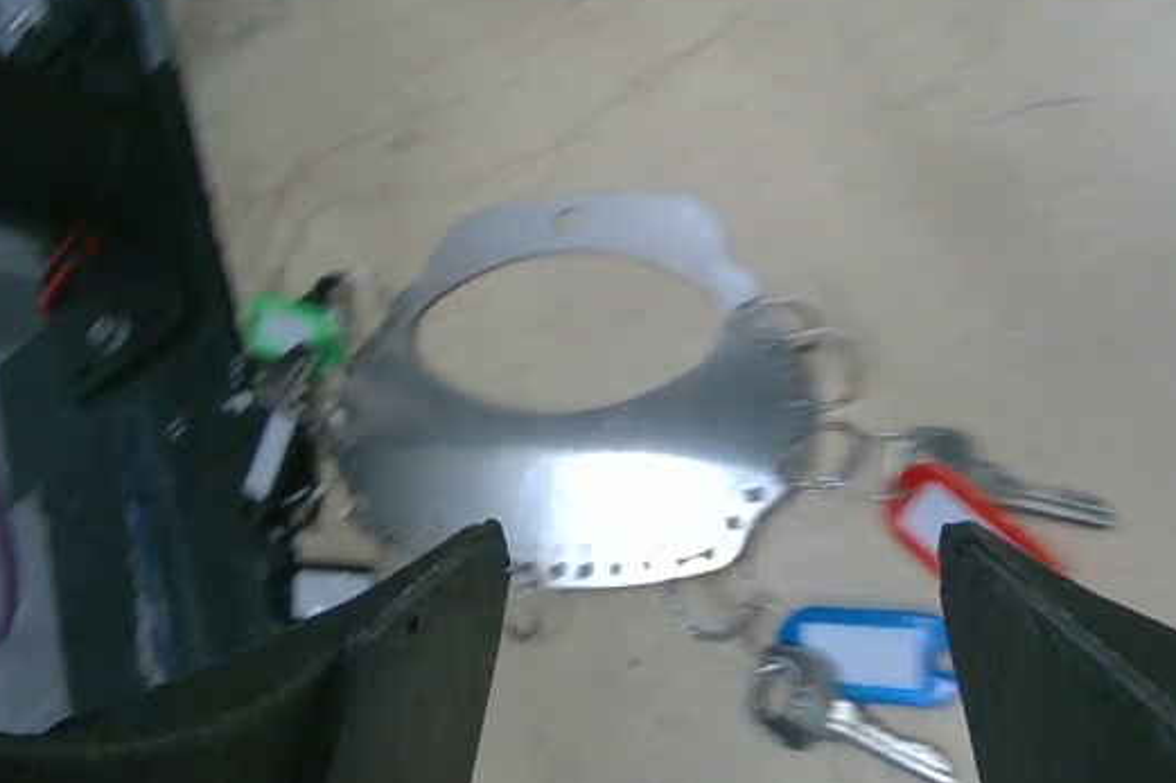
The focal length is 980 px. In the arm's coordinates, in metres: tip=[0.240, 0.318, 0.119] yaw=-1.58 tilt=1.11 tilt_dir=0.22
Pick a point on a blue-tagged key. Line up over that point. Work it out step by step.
Blue-tagged key: at (888, 644)
Going straight down, the gripper lands at: (908, 540)
Error right in the picture ~ -0.006 m
Error up in the picture ~ -0.024 m
Picture right, in the arm's axes = (cos(yaw), sin(yaw)) = (cos(-1.58), sin(-1.58)) = (-0.009, -1.000)
Picture up, in the arm's axes = (-sin(yaw), cos(yaw)) = (1.000, -0.009)
Move = error right * picture right + error up * picture up = -0.006 * (-0.009, -1.000) + (-0.024) * (1.000, -0.009) = (-0.024, 0.006) m
Target = tip + move = (0.240, 0.318) + (-0.024, 0.006) = (0.216, 0.324) m
Length of the move = sqrt((-0.024)**2 + 0.006**2) = 0.025 m
Lined up already (within 0.02 m)? 0.025 >= 0.02, so no
